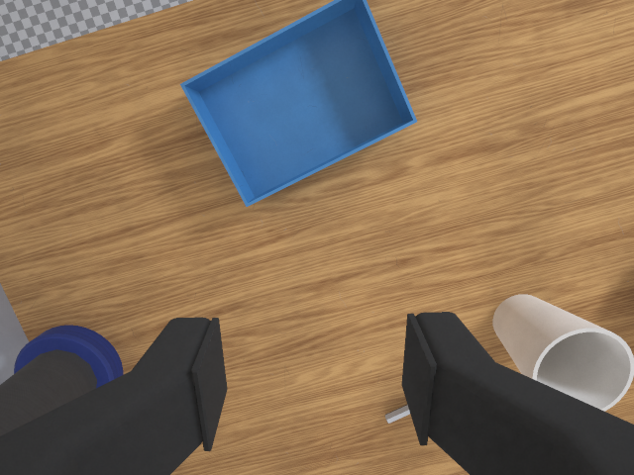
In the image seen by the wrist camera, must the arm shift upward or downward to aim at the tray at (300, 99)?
up
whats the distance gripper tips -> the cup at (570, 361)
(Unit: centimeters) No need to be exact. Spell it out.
thirty-three centimetres
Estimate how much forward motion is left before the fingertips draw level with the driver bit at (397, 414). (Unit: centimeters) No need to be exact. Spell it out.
twenty-two centimetres
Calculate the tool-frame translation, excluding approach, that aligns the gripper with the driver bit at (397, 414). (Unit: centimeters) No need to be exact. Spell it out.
eight centimetres right, then twenty-four centimetres down
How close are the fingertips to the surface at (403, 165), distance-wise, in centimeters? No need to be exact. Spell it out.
twenty-seven centimetres
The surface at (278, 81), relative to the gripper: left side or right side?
left
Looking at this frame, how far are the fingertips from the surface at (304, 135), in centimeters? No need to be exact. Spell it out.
twenty-six centimetres
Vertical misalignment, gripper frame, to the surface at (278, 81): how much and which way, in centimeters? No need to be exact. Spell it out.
five centimetres up
